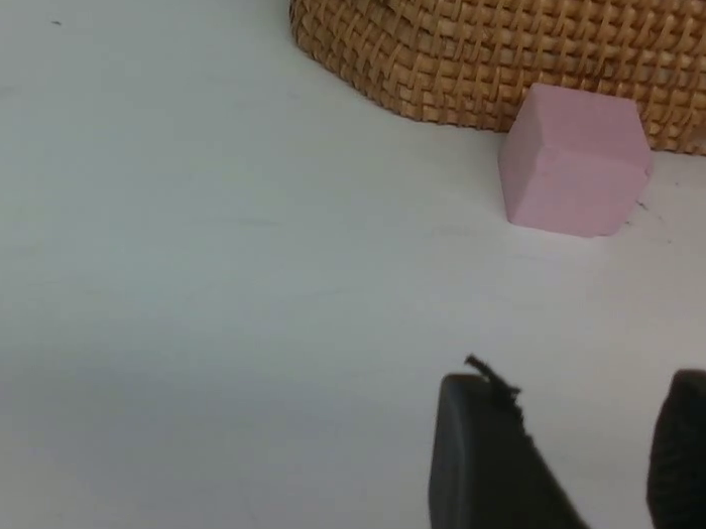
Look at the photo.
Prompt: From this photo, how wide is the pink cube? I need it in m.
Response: 0.05 m

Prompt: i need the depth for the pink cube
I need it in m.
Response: 0.29 m

